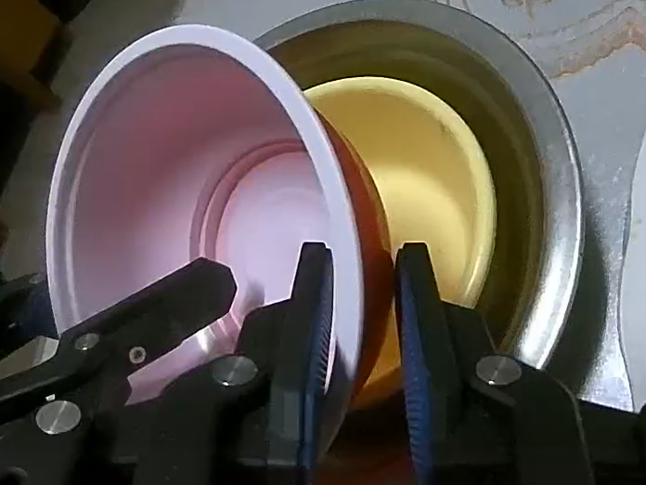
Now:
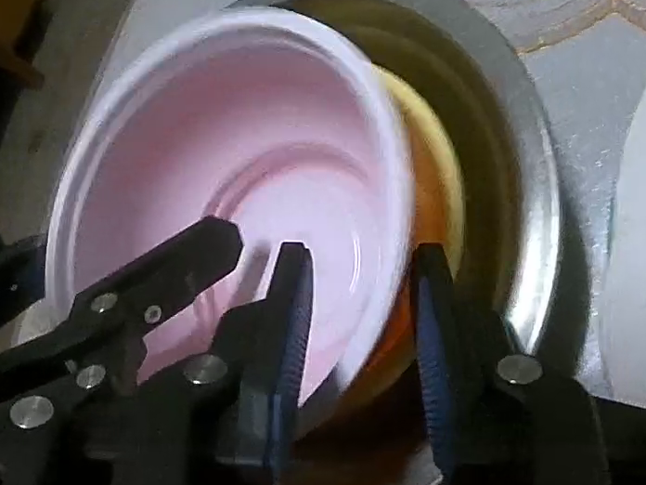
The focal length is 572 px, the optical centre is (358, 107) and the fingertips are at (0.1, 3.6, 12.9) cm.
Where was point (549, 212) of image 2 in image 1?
[573, 218]
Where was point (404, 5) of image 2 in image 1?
[440, 31]
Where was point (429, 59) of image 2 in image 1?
[464, 82]
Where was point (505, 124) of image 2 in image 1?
[532, 139]
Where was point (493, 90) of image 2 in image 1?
[523, 111]
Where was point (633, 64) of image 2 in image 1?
out of view
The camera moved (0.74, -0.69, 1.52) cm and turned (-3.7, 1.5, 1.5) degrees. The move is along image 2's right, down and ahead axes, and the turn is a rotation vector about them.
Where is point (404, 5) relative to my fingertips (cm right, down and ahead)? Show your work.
Match in image 1: (440, 31)
Lens distortion: small
Corrected for the turn = (440, 31) rotated by (3.7, -1.5, -1.5) degrees = (423, -9)
Disparity in x = 423 - 404 = 19 px
Pixels from centre = 423 - 358 = 65 px
Depth = (focal length * move right - pixels from centre * move ahead) / disparity = (572 * 0.74 - 65 * 1.52) / 19 = (423.28 - 98.8) / 19 = 324.48 / 19 = 17.1 cm
Right of the camera = (x - centre x) * depth / focal length = (404 - 358) * 17.1 / 572 = 1.4 cm
Down from the camera = (y - centre y) * depth / focal length = (5 - 107) * 17.1 / 572 = -3.0 cm
Offset = (right, down, depth) - fingertips = (1.4, -3.0, 17.1) - (0.1, 3.6, 12.9) = (1.3, -6.6, 4.2) cm
Would the fingertips close on that exact spot? no
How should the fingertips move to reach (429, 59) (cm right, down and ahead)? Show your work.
Match in image 1: (464, 82)
Lens distortion: small
Corrected for the turn = (464, 82) rotated by (3.7, -1.5, -1.5) degrees = (448, 42)
Disparity in x = 448 - 429 = 19 px
Pixels from centre = 448 - 358 = 90 px
Depth = (focal length * move right - pixels from centre * move ahead) / disparity = (572 * 0.74 - 90 * 1.52) / 19 = (423.28 - 136.8) / 19 = 286.48 / 19 = 15.1 cm
Right of the camera = (x - centre x) * depth / focal length = (429 - 358) * 15.1 / 572 = 1.9 cm
Down from the camera = (y - centre y) * depth / focal length = (59 - 107) * 15.1 / 572 = -1.3 cm
Offset = (right, down, depth) - fingertips = (1.9, -1.3, 15.1) - (0.1, 3.6, 12.9) = (1.8, -4.9, 2.2) cm
Would the fingertips close on that exact spot? no
